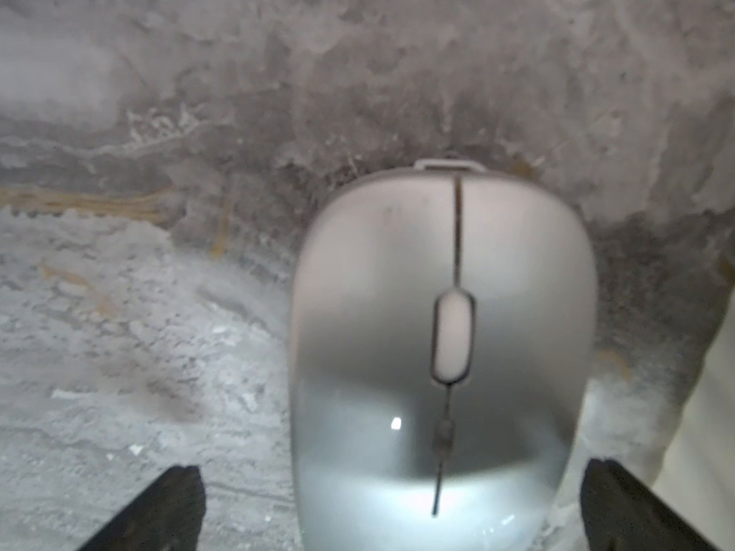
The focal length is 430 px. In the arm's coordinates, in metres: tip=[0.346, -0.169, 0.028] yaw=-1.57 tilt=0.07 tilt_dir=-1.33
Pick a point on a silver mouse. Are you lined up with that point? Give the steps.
Silver mouse: at (443, 347)
Going straight down, the gripper lands at: (391, 477)
Error right in the picture ≈ 0.009 m
Error up in the picture ≈ 0.041 m
Picture right, in the arm's axes = (cos(yaw), sin(yaw)) = (cos(-1.57), sin(-1.57)) = (0.001, -1.000)
Picture up, in the arm's axes = (-sin(yaw), cos(yaw)) = (1.000, 0.001)
Move = error right × picture right + error up × picture up = 0.009 × (0.001, -1.000) + 0.041 × (1.000, 0.001) = (0.041, -0.009) m
New position = tip + move = (0.346, -0.169) + (0.041, -0.009) = (0.387, -0.178) m
Distance to move = √(0.041² + (-0.009)²) = 0.042 m
Lined up (within 0.02 m)? 0.042 ≥ 0.02, so no
